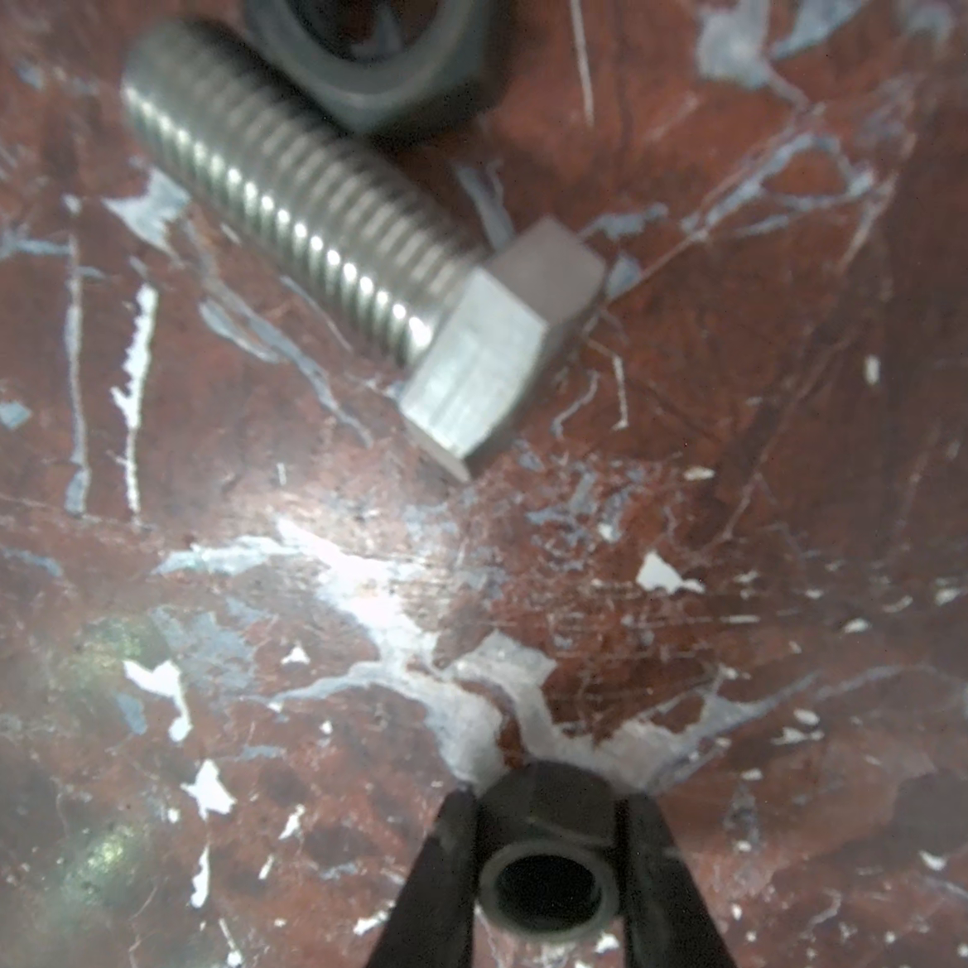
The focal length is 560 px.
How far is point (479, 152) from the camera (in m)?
0.066
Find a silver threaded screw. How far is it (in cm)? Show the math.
Pixel: (350, 229)
Opposite edges: (247, 238), (336, 130)
Size in pixels = √((336 − 247)² + (238 − 130)²) = 140 px
Physical size ≈ 1.4 cm
Depth = focal length × physical size / size in pixels = 560 × 1.4 / 140 = 5.6 cm
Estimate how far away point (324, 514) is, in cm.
8.4
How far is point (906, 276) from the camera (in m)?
0.065
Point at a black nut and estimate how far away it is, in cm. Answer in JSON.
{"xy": [400, 98], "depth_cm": 5.3}
